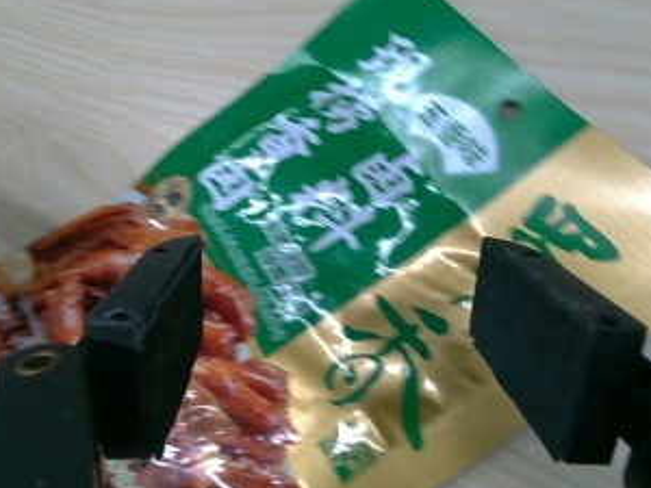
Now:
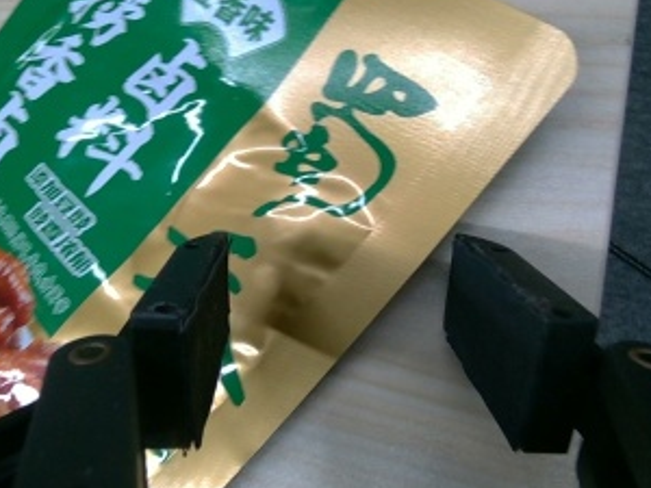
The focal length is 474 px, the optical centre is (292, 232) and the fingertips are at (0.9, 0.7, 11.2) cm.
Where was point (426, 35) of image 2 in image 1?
[619, 203]
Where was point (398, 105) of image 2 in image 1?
[587, 249]
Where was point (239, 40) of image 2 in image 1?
[455, 161]
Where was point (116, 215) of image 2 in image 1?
[333, 274]
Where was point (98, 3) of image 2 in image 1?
[335, 98]
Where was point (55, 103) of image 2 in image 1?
[290, 169]
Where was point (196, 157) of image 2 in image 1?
[407, 244]
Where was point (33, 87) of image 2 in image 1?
[272, 151]
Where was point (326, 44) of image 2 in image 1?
[531, 185]
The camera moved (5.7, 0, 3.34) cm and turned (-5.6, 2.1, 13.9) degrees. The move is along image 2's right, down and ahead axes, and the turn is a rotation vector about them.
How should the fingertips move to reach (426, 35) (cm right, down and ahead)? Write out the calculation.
Match in image 1: (619, 203)
Lens distortion: small
Corrected for the turn = (619, 203) rotated by (5.6, -2.1, -13.9) degrees = (578, 82)
Parallax in x = 578 - 426 = 152 px
Pixels from centre = 578 - 292 = 286 px
Depth = (focal length * move right - pixels from centre * move ahead) / parallax = (474 * 5.7 - 286 * 3.34) / 152 = (2701.8 - 955.24) / 152 = 1746.56 / 152 = 11.5 cm
Right of the camera = (x - centre x) * depth / focal length = (426 - 292) * 11.5 / 474 = 3.3 cm
Down from the camera = (y - centre y) * depth / focal length = (35 - 232) * 11.5 / 474 = -4.8 cm
Offset = (right, down, depth) - fingertips = (3.3, -4.8, 11.5) - (0.9, 0.7, 11.2) = (2.4, -5.5, 0.3) cm
Would the fingertips close on that exact spot? no
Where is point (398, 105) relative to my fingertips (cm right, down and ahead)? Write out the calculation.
Match in image 1: (587, 249)
Lens distortion: small
Corrected for the turn = (587, 249) rotated by (5.6, -2.1, -13.9) degrees = (556, 135)
Parallax in x = 556 - 398 = 158 px
Pixels from centre = 556 - 292 = 264 px
Depth = (focal length * move right - pixels from centre * move ahead) / parallax = (474 * 5.7 - 264 * 3.34) / 158 = (2701.8 - 881.76) / 158 = 1820.04 / 158 = 11.5 cm
Right of the camera = (x - centre x) * depth / focal length = (398 - 292) * 11.5 / 474 = 2.6 cm
Down from the camera = (y - centre y) * depth / focal length = (105 - 232) * 11.5 / 474 = -3.1 cm
Offset = (right, down, depth) - fingertips = (2.6, -3.1, 11.5) - (0.9, 0.7, 11.2) = (1.7, -3.8, 0.3) cm
Would the fingertips close on that exact spot? no
